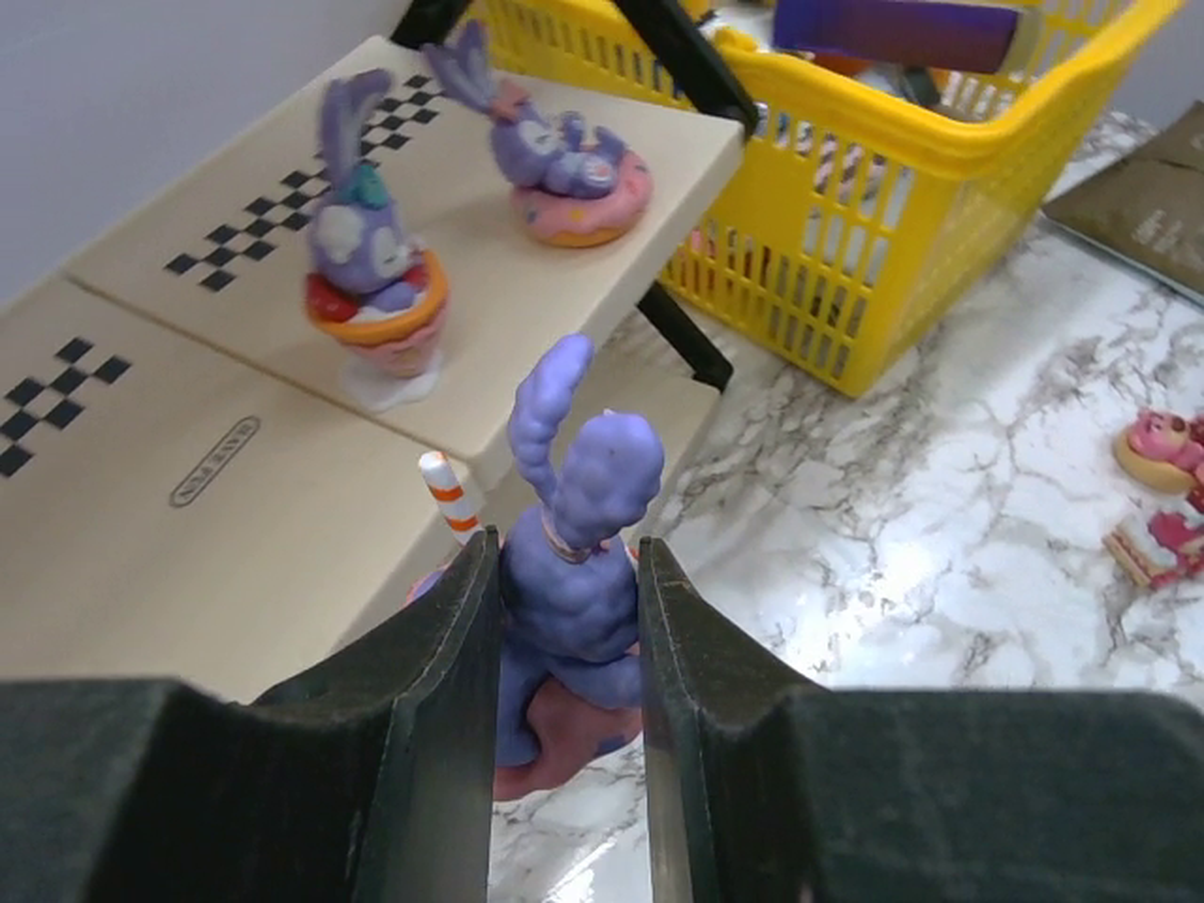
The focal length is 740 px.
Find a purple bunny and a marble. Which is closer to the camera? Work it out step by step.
Purple bunny: at (537, 158), depth: about 29.5 cm
Marble: at (900, 537), depth: about 48.5 cm
Compare the depths: 29.5 < 48.5
Closer to the camera: purple bunny
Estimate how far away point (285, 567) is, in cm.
23.6
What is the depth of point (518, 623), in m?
0.140
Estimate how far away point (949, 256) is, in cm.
45.2
